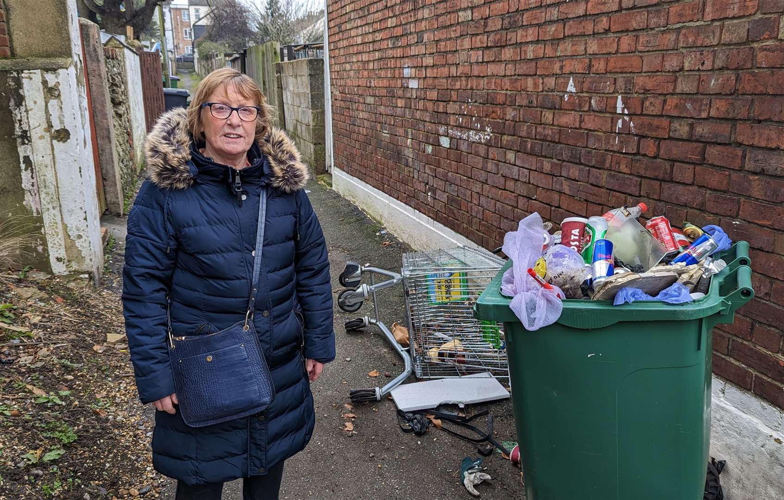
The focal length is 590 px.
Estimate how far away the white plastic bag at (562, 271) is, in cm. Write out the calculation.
Endpoints: (566, 246), (566, 298)
Actual size ≈ 16.7 cm
Apparent size = 298 − 246 = 52 px
Distance from the camera = focal length × actual size ÷ apparent size = 590 × 16.7 ÷ 52 = 189.5 cm
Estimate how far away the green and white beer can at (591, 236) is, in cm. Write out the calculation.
Endpoints: (600, 216), (586, 262)
Actual size ≈ 16.5 cm
Apparent size = √((600 − 586)² + (262 − 216)²) = 48 px
Distance from the camera = focal length × actual size ÷ apparent size = 590 × 16.5 ÷ 48 = 202.8 cm
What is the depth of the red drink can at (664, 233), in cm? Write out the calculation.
Endpoints: (651, 218), (678, 249)
Actual size ≈ 14.7 cm
Apparent size = √((678 − 651)² + (249 − 218)²) = 41 px
Distance from the camera = focal length × actual size ÷ apparent size = 590 × 14.7 ÷ 41 = 211.5 cm
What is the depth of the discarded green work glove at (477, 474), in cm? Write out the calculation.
Endpoints: (477, 457), (477, 497)
Actual size ≈ 19.1 cm
Apparent size = 497 − 457 = 40 px
Distance from the camera = focal length × actual size ÷ apparent size = 590 × 19.1 ÷ 40 = 281.7 cm
